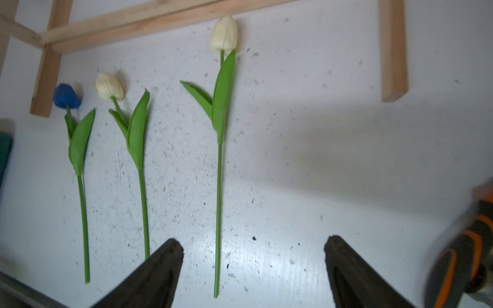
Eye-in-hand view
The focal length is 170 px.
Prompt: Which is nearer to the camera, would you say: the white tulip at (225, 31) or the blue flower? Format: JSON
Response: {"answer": "white tulip"}

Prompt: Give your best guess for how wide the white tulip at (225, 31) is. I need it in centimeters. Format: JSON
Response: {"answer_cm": 3.4}

